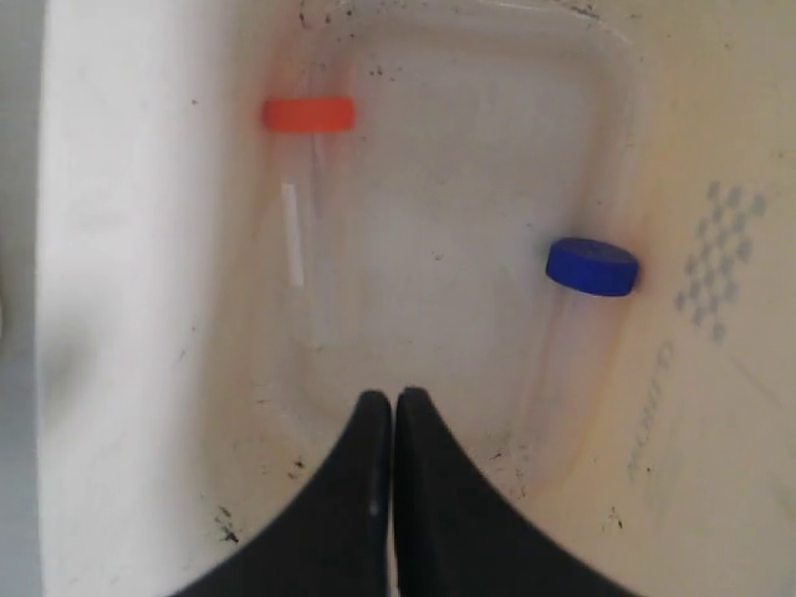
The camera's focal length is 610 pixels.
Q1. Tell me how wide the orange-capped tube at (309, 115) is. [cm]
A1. 1.4

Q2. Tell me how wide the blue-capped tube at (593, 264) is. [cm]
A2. 3.2

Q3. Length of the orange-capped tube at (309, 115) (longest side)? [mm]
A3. 37

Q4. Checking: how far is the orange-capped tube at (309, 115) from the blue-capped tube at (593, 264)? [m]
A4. 0.122

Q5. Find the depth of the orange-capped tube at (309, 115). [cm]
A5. 23.3

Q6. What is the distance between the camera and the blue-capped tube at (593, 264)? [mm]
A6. 235

